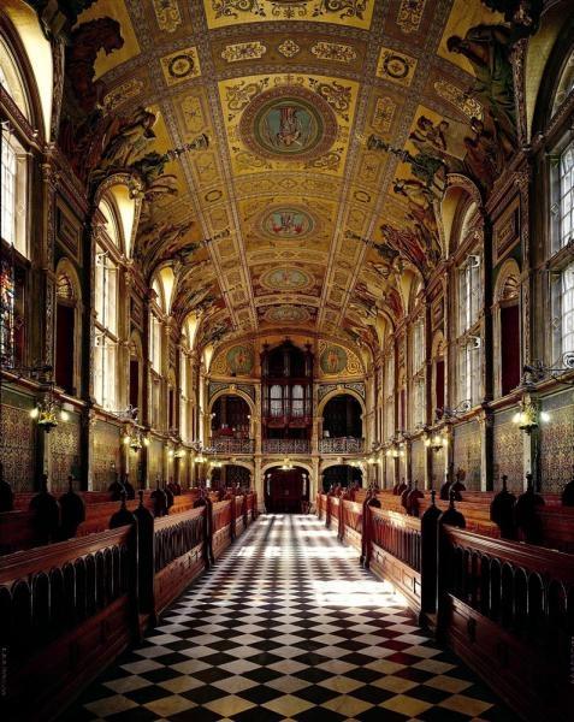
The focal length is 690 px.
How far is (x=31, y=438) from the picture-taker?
488 inches

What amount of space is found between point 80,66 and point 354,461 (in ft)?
100

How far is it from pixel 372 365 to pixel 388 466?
776 cm

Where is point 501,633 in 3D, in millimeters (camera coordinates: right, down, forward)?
(1619, 2060, 5242)

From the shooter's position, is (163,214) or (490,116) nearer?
(490,116)

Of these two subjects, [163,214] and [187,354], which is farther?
[187,354]

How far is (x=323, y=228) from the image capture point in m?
25.3

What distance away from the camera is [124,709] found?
16.5ft

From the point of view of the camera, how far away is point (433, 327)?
904 inches

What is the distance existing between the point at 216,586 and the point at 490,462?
7.85 metres

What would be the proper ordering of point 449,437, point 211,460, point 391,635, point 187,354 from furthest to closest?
1. point 211,460
2. point 187,354
3. point 449,437
4. point 391,635

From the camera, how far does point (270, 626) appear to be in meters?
7.93

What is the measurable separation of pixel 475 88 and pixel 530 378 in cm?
617

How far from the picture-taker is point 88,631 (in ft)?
18.2

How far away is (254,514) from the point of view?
32.8m

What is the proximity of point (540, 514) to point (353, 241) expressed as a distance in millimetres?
18665

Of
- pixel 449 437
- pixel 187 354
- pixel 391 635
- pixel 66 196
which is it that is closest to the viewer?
pixel 391 635

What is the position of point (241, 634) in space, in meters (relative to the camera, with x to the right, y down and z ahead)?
(-0.49, 2.96, 7.50)

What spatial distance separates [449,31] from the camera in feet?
45.0

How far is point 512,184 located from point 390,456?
1847 centimetres

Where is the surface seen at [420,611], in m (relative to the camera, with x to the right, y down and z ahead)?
(1.54, 2.88, 7.97)

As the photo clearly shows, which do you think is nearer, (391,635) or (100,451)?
(391,635)

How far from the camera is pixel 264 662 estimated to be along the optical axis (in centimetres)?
635
